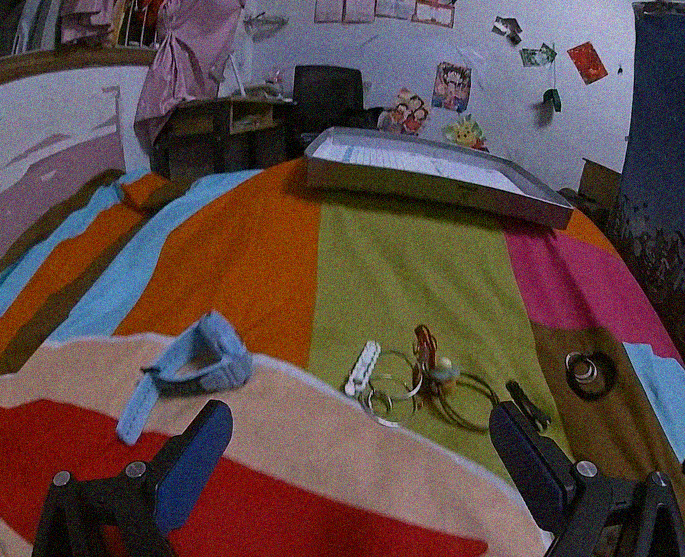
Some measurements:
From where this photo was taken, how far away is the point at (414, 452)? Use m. ~0.172 m
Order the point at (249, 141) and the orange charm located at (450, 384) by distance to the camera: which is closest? The orange charm located at (450, 384)
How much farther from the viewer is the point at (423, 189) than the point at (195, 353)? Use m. ~0.120 m
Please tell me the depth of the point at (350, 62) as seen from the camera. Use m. ~1.767 m
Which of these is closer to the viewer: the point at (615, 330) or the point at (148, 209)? The point at (615, 330)
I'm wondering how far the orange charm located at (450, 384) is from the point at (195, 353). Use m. ~0.196 m
